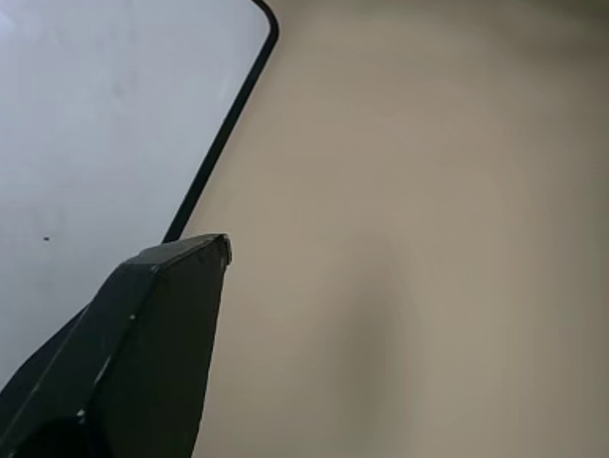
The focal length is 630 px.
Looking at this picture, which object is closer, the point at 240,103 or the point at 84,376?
the point at 84,376

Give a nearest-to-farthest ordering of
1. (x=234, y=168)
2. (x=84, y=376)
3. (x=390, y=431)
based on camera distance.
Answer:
1. (x=84, y=376)
2. (x=390, y=431)
3. (x=234, y=168)

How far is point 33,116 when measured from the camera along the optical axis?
197 millimetres

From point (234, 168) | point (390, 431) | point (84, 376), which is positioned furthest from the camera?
point (234, 168)

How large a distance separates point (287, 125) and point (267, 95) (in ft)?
0.059

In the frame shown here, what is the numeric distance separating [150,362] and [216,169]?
178 mm

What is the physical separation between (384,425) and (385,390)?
0.011 m

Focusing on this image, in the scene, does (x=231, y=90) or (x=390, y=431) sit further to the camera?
(x=231, y=90)

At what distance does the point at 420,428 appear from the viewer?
0.196m

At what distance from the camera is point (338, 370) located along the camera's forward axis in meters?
0.204

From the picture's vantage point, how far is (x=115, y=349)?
67 millimetres

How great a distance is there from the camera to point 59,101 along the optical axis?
0.667 ft

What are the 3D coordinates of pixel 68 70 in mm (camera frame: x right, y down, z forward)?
(-75, -51, 208)

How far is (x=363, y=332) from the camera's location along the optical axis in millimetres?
212

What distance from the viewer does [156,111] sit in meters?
0.228

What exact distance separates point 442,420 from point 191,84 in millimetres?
152

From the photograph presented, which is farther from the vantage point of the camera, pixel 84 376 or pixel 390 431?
pixel 390 431

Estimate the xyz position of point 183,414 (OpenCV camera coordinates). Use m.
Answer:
(-0.015, 0.024, 0.085)

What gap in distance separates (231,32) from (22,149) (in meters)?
0.106

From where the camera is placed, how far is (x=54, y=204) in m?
0.193

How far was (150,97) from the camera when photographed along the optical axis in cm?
22.8

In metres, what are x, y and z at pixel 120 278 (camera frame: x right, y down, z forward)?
(-0.022, 0.006, 0.078)

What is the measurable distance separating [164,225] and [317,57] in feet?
0.365
